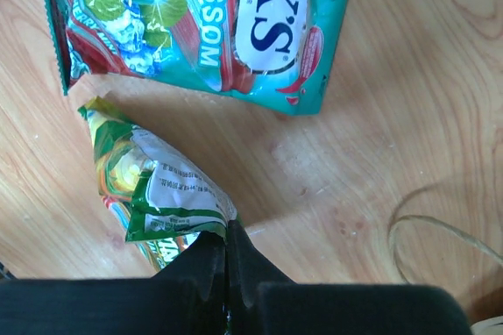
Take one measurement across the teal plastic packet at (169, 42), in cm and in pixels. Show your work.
True size ~ 14.5 cm
Edge pixels: (53, 42), (336, 42)
Size in pixels = 336 - 53 = 283 px
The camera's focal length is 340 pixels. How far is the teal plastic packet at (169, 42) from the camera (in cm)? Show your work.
Depth = focal length * true size / size in pixels = 340 * 14.5 / 283 = 17.4 cm
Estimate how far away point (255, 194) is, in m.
0.229
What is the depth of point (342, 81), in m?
0.190
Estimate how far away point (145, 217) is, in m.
0.109
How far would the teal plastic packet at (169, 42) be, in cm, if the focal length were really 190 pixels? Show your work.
Depth = focal length * true size / size in pixels = 190 * 14.5 / 283 = 9.7 cm
